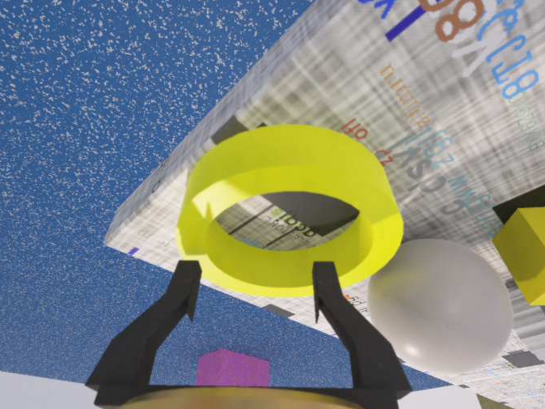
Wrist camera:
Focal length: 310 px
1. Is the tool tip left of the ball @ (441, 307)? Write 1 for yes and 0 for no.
1
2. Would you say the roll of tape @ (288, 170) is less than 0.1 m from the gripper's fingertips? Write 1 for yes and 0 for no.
1
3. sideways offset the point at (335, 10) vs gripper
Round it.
3 cm to the right
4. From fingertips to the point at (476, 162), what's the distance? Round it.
roughly 11 cm
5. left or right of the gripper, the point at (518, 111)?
right
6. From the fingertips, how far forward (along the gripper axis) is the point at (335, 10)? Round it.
roughly 3 cm
